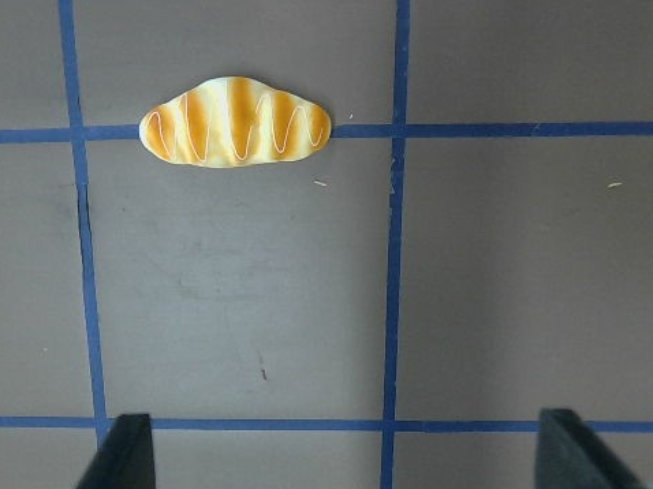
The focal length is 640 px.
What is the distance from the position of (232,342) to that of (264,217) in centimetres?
10.6

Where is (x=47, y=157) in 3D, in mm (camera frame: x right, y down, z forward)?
(-213, -66, 481)

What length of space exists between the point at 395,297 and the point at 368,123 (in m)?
0.14

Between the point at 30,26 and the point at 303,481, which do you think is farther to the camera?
the point at 303,481

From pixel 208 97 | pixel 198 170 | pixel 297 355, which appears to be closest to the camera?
pixel 208 97

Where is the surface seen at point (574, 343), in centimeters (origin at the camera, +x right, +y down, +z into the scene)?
(19.8, 7.9, 51.6)

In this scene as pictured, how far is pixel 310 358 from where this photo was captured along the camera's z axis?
1.696ft

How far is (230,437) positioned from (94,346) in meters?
0.14

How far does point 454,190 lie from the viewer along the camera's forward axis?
1.606ft

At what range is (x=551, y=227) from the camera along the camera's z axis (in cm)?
49.6

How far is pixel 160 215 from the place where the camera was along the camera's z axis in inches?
19.34

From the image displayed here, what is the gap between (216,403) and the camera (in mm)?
525

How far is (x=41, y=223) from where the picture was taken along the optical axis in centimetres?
49.2

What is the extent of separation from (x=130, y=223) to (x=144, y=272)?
0.132ft

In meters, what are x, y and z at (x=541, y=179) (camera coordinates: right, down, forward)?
(0.161, -0.048, 0.488)

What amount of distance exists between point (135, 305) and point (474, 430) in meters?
0.30

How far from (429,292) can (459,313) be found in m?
0.03

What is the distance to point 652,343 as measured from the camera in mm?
516

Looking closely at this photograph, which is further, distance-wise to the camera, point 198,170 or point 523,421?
point 523,421

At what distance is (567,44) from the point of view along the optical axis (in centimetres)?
46.8

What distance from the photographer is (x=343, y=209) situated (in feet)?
1.61

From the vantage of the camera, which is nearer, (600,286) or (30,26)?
(30,26)

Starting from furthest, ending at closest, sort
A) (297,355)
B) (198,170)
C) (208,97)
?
(297,355) > (198,170) > (208,97)
